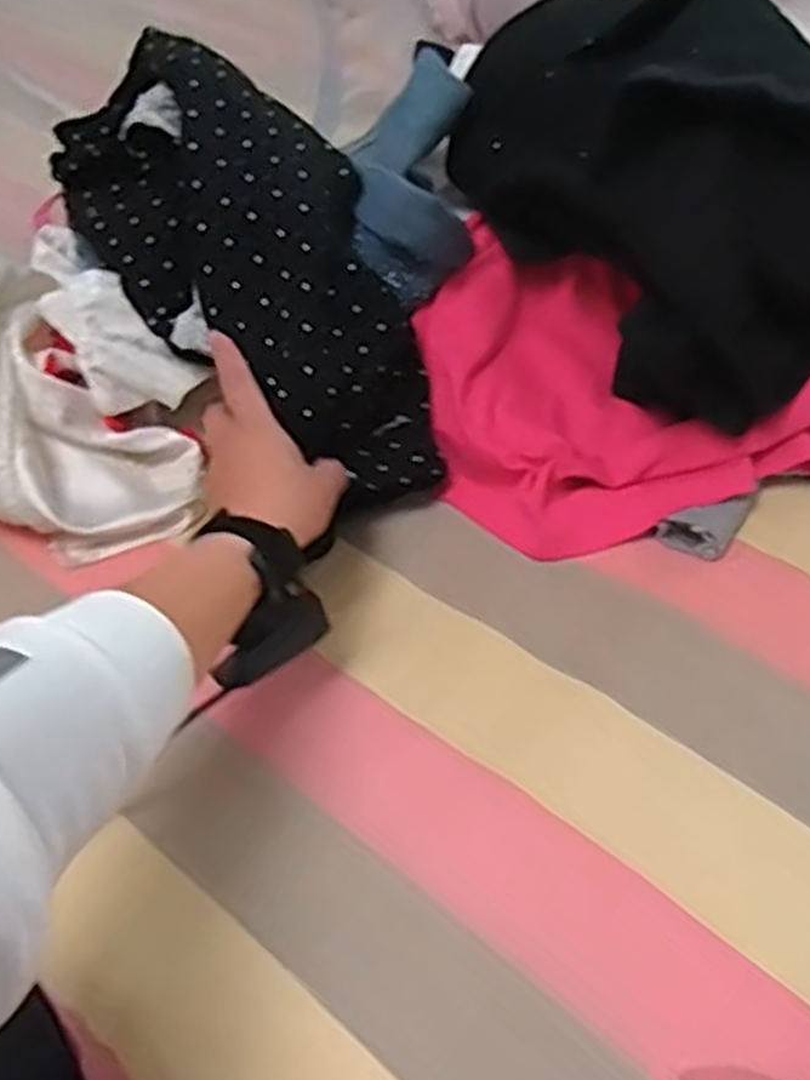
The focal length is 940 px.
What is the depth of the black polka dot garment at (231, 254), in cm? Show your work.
Opposite edges: (59, 122), (443, 482)
Actual span ≈ 38.1 cm
Span in the image = √((443 − 59)² + (482 − 122)²) = 526 px
Depth = focal length × actual span ÷ span in the image = 940 × 38.1 ÷ 526 = 68.1 cm
